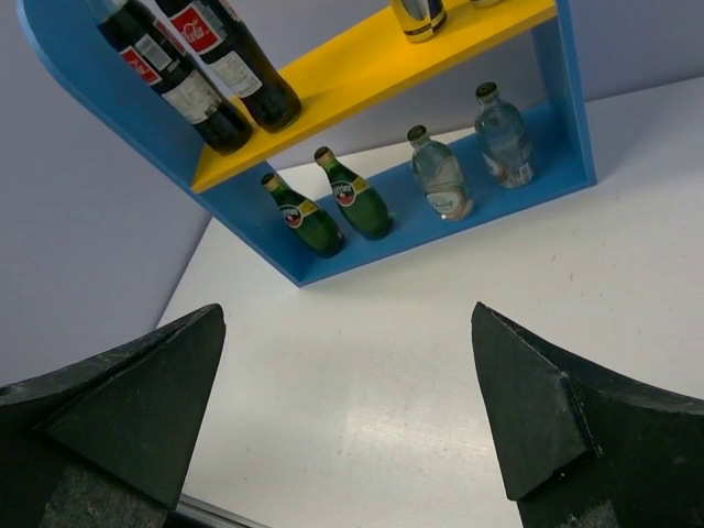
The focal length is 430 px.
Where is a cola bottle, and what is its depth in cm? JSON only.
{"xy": [130, 28], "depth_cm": 46.3}
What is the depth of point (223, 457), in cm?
66.7
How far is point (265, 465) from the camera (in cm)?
62.2
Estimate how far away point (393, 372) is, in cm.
60.4
